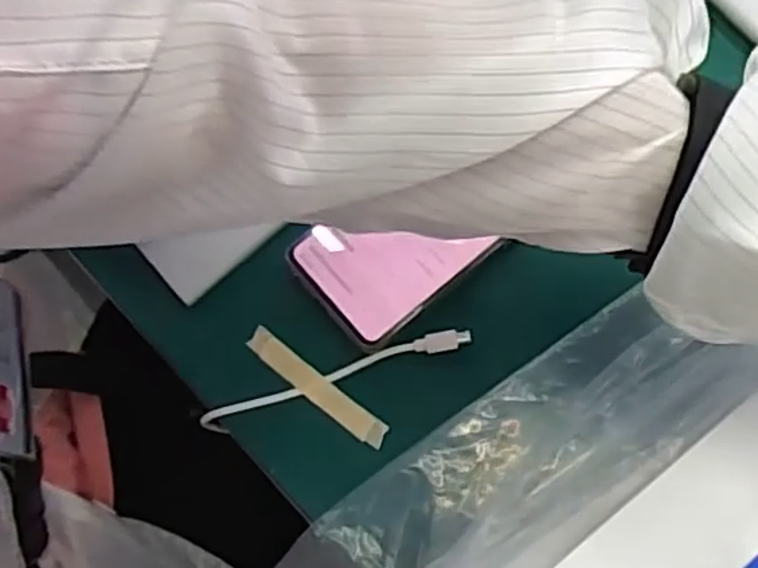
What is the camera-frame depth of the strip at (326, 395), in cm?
38.1
